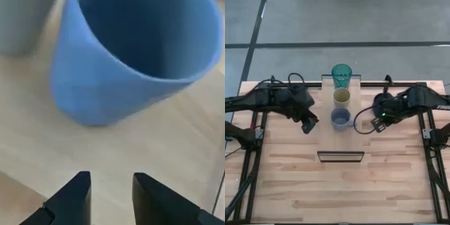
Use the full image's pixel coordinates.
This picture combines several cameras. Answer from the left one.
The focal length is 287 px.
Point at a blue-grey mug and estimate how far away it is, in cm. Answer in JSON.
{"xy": [133, 47], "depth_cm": 20.7}
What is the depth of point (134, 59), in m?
0.21
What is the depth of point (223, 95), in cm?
28.1
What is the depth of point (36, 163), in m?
0.20
